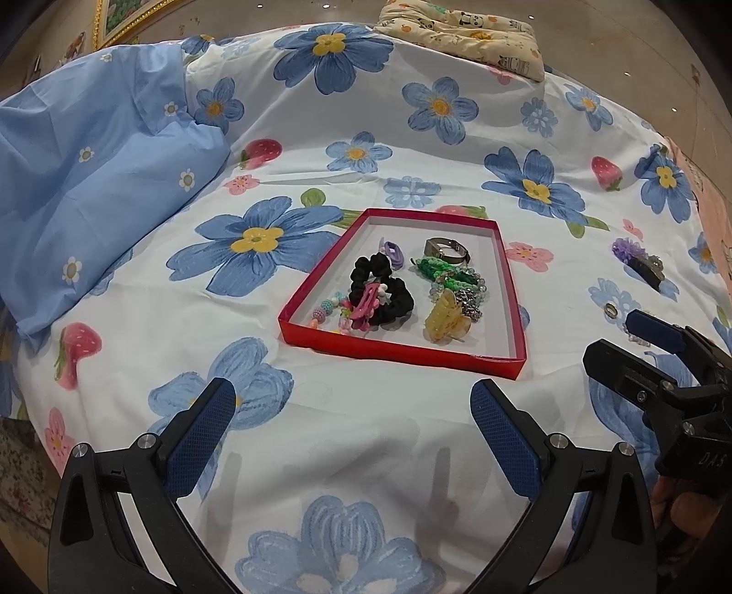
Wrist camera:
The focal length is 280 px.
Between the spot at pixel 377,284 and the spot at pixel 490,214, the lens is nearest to the spot at pixel 377,284.
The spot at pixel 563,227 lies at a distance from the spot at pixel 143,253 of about 75.3 cm.
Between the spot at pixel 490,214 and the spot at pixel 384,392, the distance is 41.9 cm.
